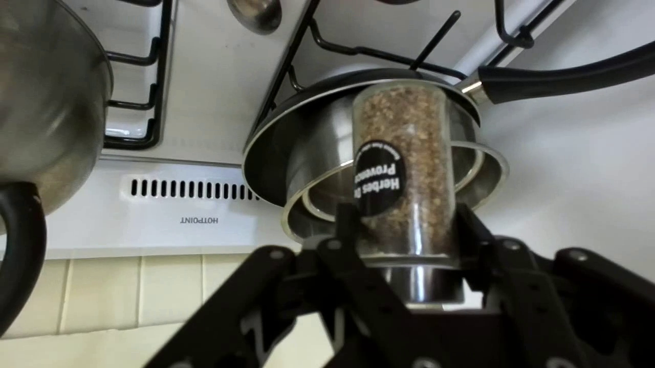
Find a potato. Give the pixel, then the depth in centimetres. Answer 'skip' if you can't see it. skip
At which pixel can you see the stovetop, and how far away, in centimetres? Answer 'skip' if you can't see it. (214,82), 39.0 cm
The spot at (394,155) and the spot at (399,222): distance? 2.7 cm.
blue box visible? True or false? False.
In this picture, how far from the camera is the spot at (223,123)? 45.5 cm.
